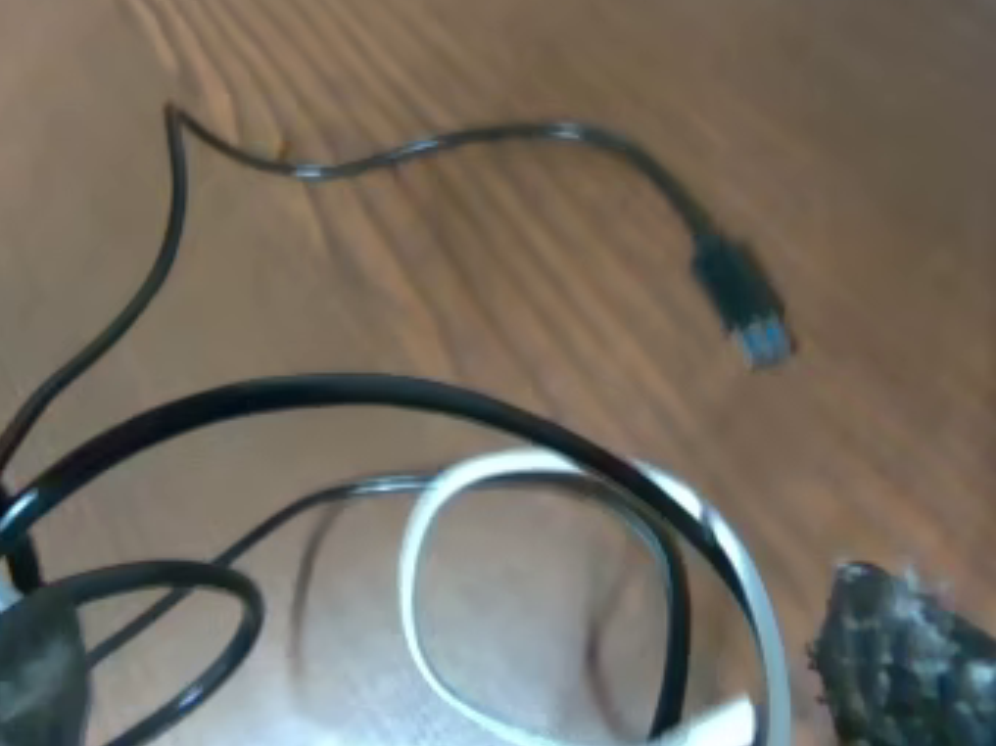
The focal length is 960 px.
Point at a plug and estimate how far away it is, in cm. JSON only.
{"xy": [727, 271], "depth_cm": 29.0}
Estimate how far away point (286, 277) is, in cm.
36.2
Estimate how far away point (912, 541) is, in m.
0.244
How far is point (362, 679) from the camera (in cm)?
29.3
